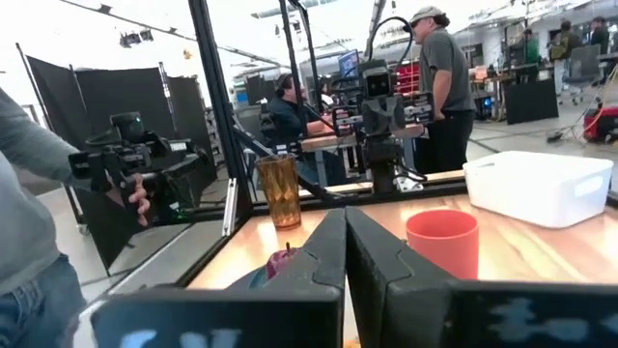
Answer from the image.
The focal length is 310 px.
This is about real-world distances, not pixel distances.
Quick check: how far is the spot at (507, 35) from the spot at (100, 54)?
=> 6.05 m.
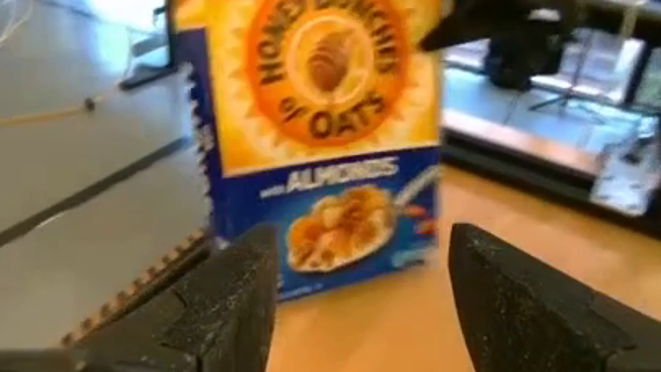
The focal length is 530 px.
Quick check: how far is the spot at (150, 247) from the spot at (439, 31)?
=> 1.60 m.
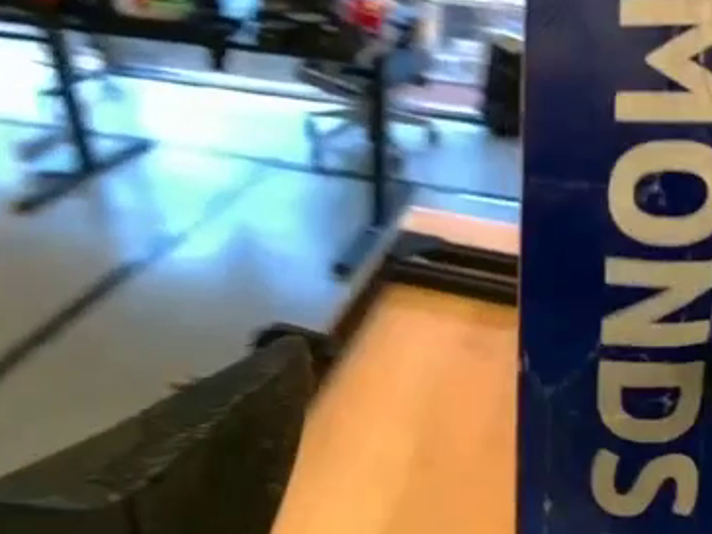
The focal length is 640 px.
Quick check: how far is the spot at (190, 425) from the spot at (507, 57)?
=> 3.25 m.
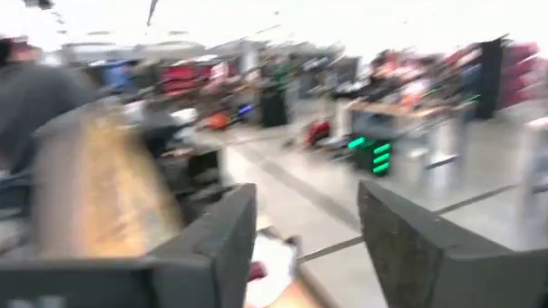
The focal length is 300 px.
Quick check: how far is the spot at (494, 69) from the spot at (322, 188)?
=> 3.34 m.
